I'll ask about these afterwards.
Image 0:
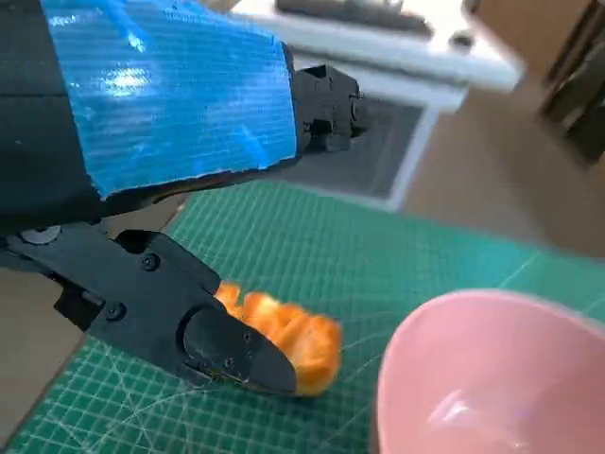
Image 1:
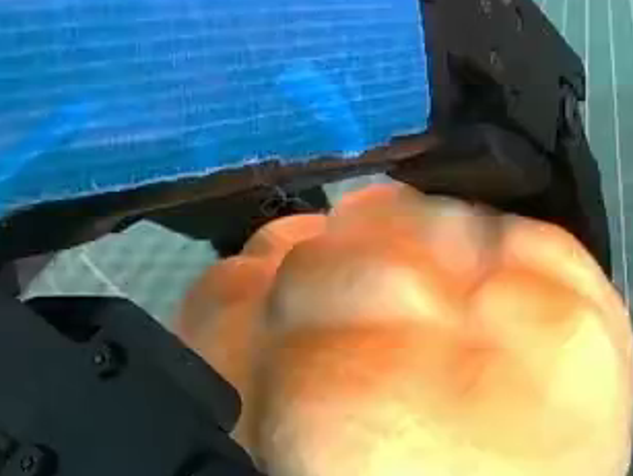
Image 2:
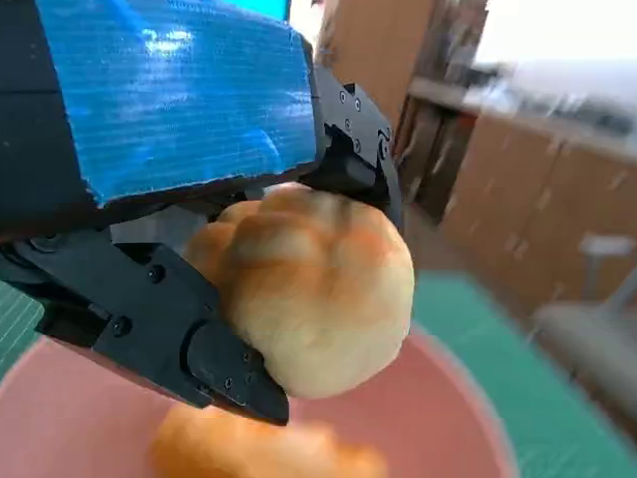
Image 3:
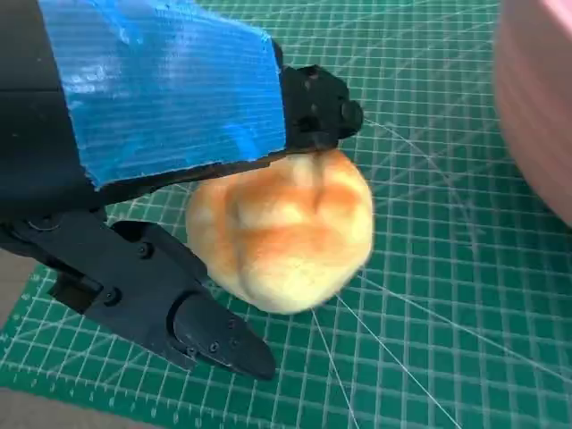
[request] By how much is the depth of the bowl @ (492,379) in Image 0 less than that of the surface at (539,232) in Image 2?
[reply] 154.6 cm
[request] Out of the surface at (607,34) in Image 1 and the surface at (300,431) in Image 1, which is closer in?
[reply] the surface at (300,431) in Image 1
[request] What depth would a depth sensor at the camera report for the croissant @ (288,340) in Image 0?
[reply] 23.9 cm
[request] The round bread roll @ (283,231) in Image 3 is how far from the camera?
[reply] 11.7 cm
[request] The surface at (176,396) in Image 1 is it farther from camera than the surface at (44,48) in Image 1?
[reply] yep
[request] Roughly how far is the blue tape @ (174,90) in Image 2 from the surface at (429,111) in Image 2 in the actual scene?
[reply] 312.1 cm
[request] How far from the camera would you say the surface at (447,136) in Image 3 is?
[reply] 18.6 cm
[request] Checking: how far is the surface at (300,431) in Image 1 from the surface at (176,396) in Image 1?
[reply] 2.5 cm
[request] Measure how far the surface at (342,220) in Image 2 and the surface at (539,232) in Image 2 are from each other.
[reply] 194.3 cm
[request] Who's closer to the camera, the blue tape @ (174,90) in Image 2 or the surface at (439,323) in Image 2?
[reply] the blue tape @ (174,90) in Image 2
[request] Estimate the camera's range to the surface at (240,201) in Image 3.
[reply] 12.3 cm
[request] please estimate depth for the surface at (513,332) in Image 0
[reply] 24.0 cm
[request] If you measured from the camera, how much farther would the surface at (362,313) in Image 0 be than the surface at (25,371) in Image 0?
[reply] 7.9 cm
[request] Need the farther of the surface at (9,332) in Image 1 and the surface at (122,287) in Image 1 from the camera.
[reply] the surface at (122,287) in Image 1
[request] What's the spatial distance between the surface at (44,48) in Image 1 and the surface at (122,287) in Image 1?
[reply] 18.8 cm
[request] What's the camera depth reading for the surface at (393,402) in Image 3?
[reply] 13.0 cm
